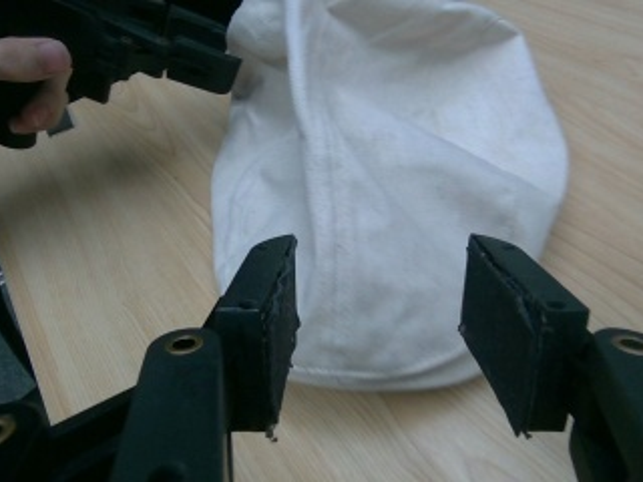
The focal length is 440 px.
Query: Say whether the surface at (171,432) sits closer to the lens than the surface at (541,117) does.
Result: Yep.
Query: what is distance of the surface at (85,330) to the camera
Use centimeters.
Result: 23.6 cm.
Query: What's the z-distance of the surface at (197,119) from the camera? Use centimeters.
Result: 34.5 cm.
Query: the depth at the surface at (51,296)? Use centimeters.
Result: 25.5 cm.
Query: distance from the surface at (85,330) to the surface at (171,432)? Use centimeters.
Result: 21.3 cm.
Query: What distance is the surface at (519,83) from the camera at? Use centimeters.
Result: 26.7 cm.
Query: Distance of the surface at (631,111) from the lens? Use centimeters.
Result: 27.1 cm.
